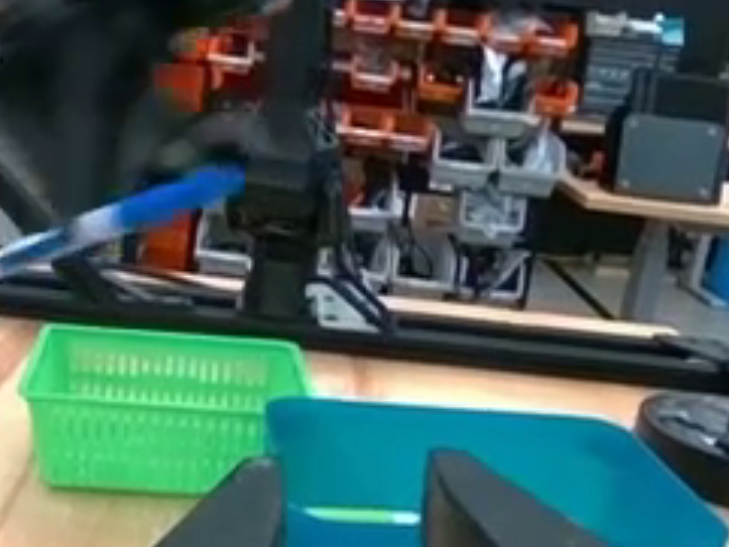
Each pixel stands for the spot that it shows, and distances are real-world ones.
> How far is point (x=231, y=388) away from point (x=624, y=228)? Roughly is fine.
It's about 208 cm.
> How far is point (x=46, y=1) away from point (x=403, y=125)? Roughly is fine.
It's about 198 cm.
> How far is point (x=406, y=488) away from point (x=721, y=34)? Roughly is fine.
It's about 412 cm.
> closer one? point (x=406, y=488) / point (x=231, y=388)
Point (x=406, y=488), by the look of it.
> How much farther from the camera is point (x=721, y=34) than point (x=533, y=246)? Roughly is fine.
About 179 cm further away.
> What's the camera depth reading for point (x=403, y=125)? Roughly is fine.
The camera is 229 cm from point (x=403, y=125).
